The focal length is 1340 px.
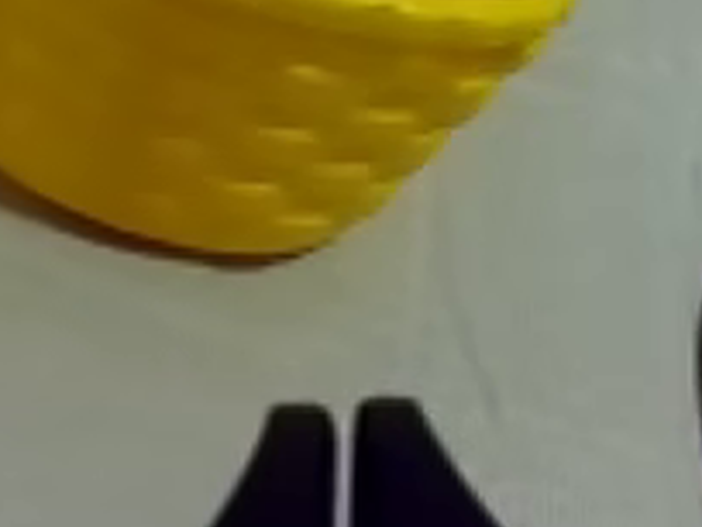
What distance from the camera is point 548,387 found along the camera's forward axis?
1.357 ft

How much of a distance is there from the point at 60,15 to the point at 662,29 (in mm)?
351

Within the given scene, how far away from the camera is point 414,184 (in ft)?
1.51

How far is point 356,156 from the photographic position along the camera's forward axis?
36.7 cm

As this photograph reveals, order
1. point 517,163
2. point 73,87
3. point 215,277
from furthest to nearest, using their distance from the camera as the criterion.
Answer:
point 517,163, point 215,277, point 73,87

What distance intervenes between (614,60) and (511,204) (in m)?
0.13

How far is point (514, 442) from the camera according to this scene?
0.39m

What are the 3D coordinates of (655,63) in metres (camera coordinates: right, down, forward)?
(0.134, -0.086, 0.570)

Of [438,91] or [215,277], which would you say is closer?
[438,91]

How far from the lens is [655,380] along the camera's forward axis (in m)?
0.43

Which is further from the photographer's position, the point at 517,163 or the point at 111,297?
the point at 517,163

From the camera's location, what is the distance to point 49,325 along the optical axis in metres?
0.36

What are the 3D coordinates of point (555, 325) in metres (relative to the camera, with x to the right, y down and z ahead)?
(0.067, 0.021, 0.434)

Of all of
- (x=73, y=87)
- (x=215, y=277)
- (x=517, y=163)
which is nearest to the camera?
(x=73, y=87)

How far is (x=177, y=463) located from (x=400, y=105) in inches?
4.39

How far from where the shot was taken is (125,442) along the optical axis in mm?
346

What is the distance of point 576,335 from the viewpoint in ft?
1.42

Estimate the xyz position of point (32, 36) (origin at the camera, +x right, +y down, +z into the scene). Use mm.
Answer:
(-82, -58, 334)

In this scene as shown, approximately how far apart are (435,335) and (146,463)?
0.11 metres

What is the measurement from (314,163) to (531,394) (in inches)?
4.09

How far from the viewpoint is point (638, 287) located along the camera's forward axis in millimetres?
462

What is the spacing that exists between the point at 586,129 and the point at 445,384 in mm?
162
